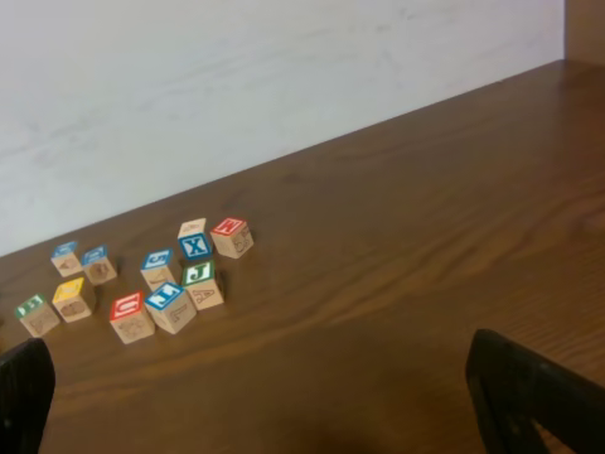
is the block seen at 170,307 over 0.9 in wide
yes

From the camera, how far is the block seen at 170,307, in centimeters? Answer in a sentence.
In camera coordinates, the block seen at 170,307 has a depth of 35.4 cm.

